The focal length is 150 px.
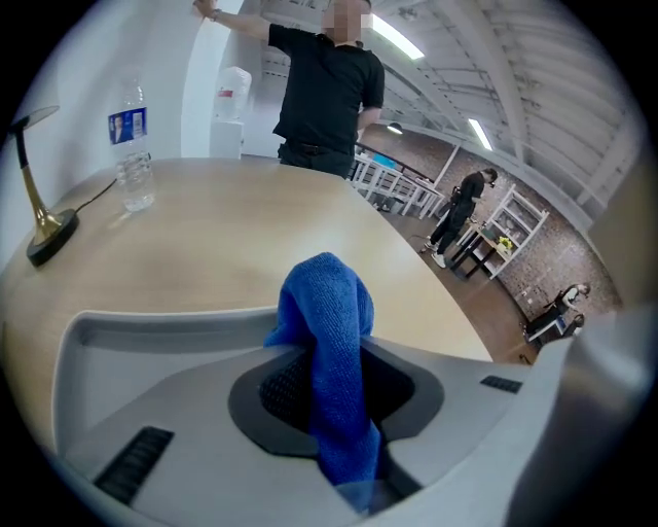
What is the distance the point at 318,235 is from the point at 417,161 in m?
5.808

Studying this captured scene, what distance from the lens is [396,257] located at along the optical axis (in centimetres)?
27.7

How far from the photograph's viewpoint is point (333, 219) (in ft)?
0.981

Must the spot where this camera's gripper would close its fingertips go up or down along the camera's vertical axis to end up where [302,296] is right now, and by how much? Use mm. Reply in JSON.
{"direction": "up", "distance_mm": 30}

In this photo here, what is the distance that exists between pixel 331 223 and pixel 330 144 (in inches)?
20.55

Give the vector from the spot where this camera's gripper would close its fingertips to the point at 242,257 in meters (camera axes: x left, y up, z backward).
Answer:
(0.110, 0.058, -0.056)

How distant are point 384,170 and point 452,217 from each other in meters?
1.669

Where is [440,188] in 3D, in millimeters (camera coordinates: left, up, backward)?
(-3311, 2172, -3792)

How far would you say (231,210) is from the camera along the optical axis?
0.727 feet

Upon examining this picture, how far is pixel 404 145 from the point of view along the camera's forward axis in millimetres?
4258

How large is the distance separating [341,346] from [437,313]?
20.6 centimetres

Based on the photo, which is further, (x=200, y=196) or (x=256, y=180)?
(x=256, y=180)

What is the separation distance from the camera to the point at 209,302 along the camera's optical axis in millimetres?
119

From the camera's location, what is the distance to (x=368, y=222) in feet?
1.136

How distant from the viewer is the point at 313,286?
0.099 metres

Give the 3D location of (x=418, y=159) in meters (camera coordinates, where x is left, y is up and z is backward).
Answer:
(-2.898, 3.329, -4.070)

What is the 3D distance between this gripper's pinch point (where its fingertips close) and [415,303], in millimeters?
154

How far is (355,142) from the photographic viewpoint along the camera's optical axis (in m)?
0.635

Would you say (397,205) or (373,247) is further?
(397,205)

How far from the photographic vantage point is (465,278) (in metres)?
2.191

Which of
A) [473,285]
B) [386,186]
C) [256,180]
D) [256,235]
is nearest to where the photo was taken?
[256,235]

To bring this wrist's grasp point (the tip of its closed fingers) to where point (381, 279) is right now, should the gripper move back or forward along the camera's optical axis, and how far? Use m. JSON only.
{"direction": "forward", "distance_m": 0.109}

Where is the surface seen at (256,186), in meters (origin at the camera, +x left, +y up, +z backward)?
(0.162, 0.166, -0.306)

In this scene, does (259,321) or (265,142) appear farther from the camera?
(265,142)

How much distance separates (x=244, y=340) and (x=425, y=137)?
6269 millimetres

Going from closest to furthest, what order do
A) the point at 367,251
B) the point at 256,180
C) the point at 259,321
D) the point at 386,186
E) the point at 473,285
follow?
1. the point at 259,321
2. the point at 367,251
3. the point at 256,180
4. the point at 473,285
5. the point at 386,186

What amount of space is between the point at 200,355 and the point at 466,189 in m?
2.682
